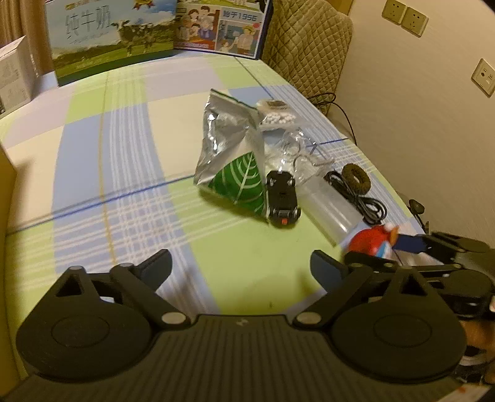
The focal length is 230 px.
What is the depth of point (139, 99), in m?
0.336
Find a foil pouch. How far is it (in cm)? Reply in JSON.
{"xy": [231, 164], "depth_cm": 23.1}
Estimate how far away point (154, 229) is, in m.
0.217
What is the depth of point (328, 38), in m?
0.635
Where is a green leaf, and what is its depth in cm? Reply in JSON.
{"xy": [239, 182], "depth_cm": 23.1}
